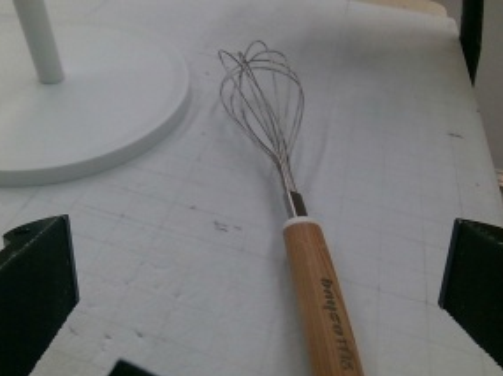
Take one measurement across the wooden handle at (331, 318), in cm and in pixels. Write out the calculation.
Physical size: about 1.9 cm
Endpoints: (304, 326), (347, 315)
Size in the image = sqrt((347 - 304)^2 + (326 - 315)^2) = 44 px
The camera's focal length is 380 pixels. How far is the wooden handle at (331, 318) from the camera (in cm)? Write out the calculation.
Distance from the camera = focal length * physical size / size in the image = 380 * 1.9 / 44 = 16.4 cm
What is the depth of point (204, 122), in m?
0.280
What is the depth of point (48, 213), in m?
0.217
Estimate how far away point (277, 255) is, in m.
0.205
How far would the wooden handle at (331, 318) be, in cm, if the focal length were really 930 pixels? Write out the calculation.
Distance from the camera = focal length * physical size / size in the image = 930 * 1.9 / 44 = 40.2 cm
